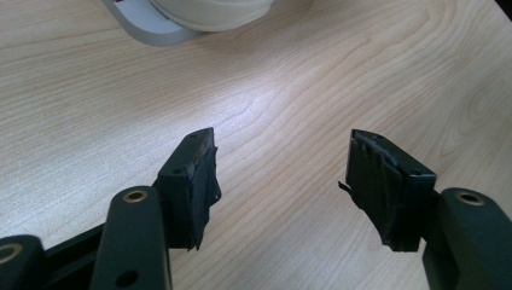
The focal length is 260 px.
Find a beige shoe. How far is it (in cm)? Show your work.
Position in the image: (205, 15)
Endpoints: (166, 15), (262, 15)
Apparent size = 262 − 166 = 96 px
Physical size ≈ 6.2 cm
Distance from the camera = focal length × physical size / apparent size = 260 × 6.2 / 96 = 16.8 cm
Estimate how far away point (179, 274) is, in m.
0.132
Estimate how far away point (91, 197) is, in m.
0.128
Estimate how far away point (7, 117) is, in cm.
12.6
